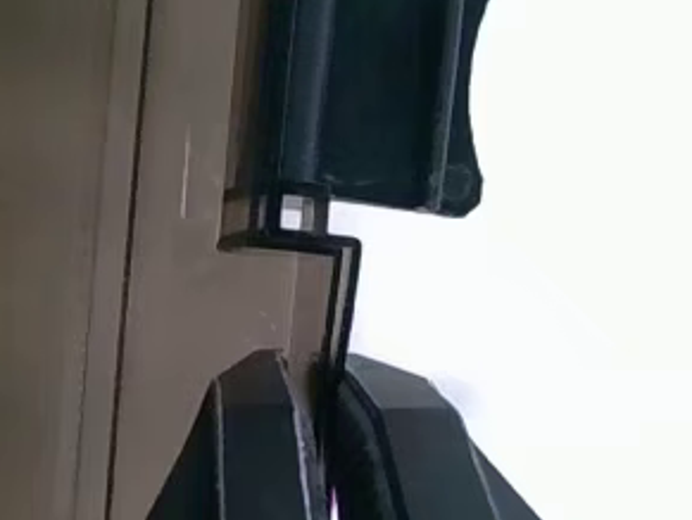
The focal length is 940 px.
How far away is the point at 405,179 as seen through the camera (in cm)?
9.0

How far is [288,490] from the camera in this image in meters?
0.069

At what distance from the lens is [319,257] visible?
93 millimetres

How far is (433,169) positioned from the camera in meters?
0.090

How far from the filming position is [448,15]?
0.092 m

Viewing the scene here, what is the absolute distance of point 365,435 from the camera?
7.6 centimetres

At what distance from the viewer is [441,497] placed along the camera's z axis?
7.0 cm

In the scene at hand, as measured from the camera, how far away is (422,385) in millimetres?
86
